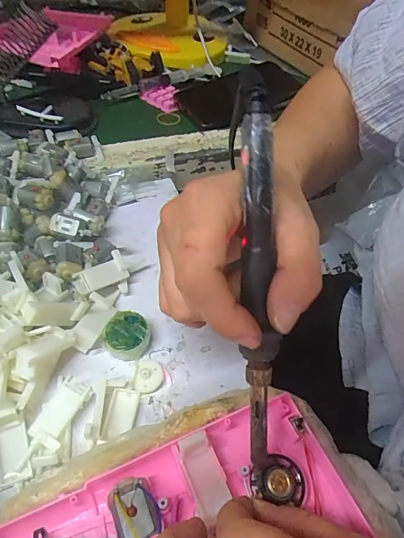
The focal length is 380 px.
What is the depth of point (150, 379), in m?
0.263
